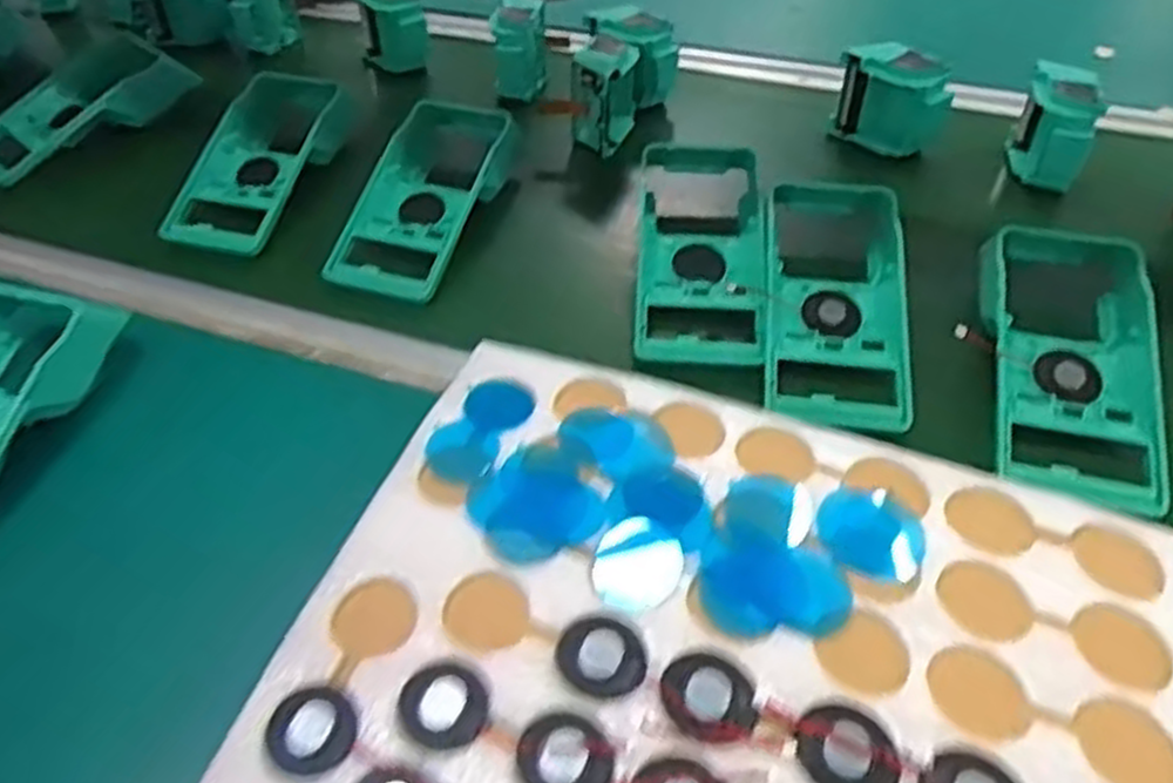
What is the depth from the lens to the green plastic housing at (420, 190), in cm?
66.1
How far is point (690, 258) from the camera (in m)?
0.576
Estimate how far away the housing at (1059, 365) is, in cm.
51.2
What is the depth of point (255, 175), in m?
0.658
